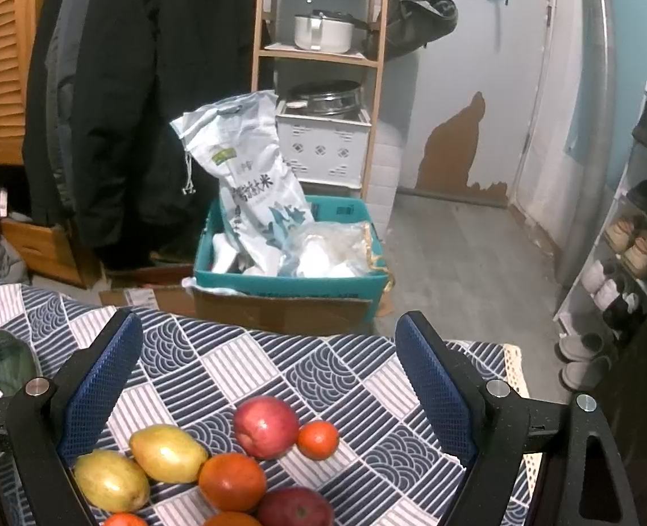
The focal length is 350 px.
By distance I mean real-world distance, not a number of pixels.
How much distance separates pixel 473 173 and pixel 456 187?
12.1cm

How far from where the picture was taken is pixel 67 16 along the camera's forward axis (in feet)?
1.38

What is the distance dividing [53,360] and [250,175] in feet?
1.61

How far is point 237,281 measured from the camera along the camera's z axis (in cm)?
60.0

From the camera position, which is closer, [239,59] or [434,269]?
[239,59]

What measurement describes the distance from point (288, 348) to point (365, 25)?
790mm

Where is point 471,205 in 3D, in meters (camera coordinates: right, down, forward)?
(0.805, -0.286, 1.764)

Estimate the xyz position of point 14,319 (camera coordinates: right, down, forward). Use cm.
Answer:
(-47.9, 10.9, 39.2)

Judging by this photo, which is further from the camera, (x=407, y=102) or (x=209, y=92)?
(x=407, y=102)

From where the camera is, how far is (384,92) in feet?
3.35

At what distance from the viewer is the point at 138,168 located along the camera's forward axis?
654 mm

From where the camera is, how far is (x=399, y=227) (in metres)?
1.51

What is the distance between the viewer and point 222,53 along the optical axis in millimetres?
648

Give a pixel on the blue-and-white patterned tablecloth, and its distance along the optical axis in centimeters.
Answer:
(343, 365), 45.1 centimeters

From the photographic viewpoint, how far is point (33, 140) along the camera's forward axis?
547 millimetres

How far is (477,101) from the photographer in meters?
1.45

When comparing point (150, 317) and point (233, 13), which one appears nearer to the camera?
point (150, 317)

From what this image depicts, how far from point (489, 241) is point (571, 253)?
16.09 inches
